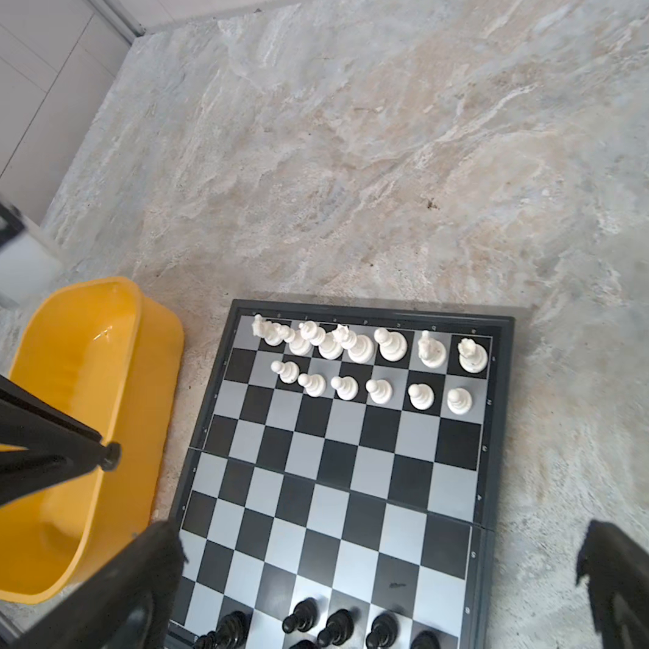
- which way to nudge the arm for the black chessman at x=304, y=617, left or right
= left
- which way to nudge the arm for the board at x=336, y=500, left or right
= left
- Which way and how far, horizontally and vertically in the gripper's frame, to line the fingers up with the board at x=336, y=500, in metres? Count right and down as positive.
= -0.026, 0.149
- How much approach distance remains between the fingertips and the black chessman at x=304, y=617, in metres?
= 0.090
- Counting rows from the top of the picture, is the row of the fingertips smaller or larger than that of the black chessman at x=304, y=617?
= smaller
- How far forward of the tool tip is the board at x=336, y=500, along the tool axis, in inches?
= 5.4
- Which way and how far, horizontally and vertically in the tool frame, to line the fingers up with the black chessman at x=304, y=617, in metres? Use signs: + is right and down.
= -0.045, 0.191
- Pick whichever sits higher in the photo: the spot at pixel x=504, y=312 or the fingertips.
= the spot at pixel x=504, y=312
